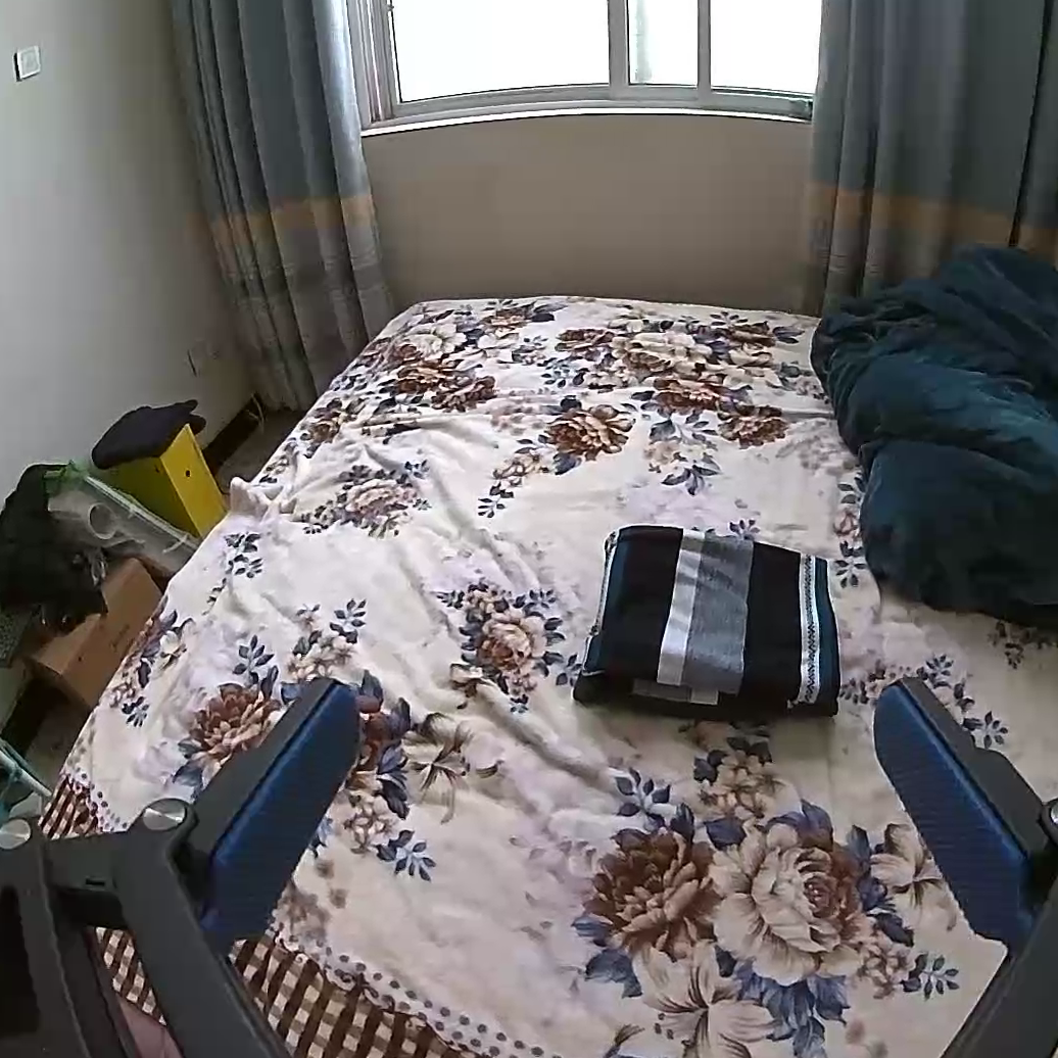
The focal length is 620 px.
Prompt: Which side border of the image, left or right, has more space between it and the folded striped garment seen at (714, 619)?
Response: left

Prompt: If I add a logo on one half, which half keeps it off the folded striped garment seen at (714, 619), right or left?
Response: left

